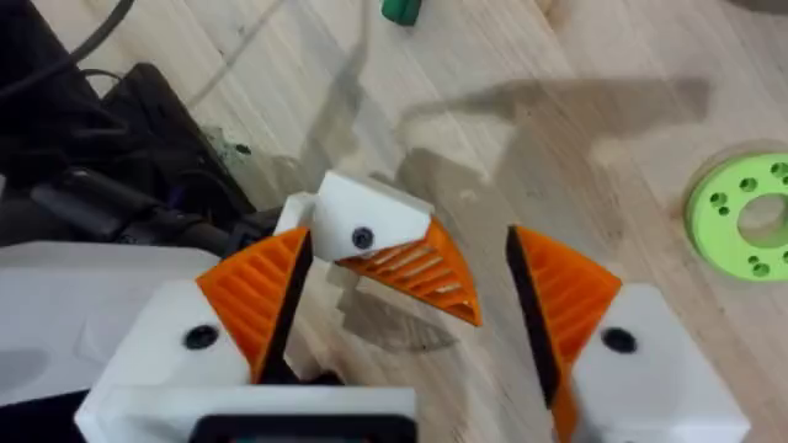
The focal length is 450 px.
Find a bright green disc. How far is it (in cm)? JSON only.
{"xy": [751, 177], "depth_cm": 29.4}
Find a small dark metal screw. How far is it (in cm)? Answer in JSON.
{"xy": [201, 337], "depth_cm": 12.1}
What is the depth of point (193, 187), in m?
0.377
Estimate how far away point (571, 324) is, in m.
0.129
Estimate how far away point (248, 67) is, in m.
0.383
